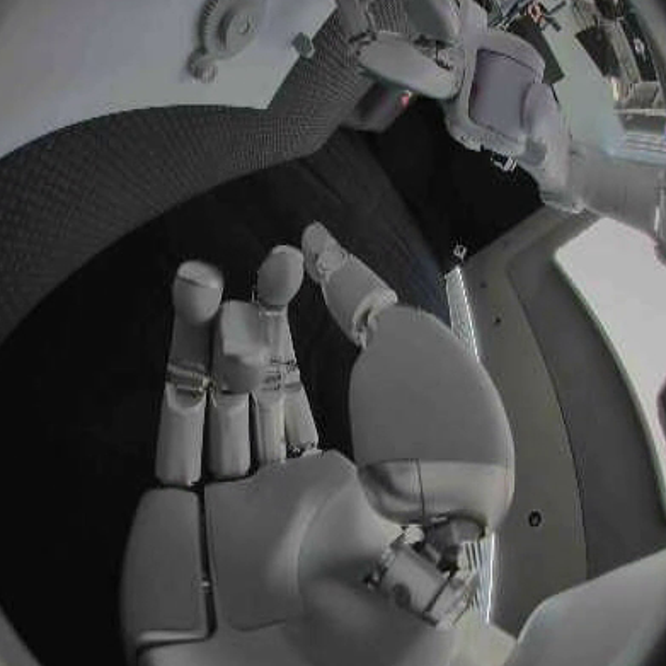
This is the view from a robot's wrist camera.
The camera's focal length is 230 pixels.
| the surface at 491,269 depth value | 240.2 cm |
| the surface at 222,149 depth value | 26.4 cm |
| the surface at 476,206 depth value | 244.5 cm |
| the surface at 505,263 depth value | 224.7 cm |
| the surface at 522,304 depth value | 191.8 cm |
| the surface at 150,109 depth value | 11.6 cm |
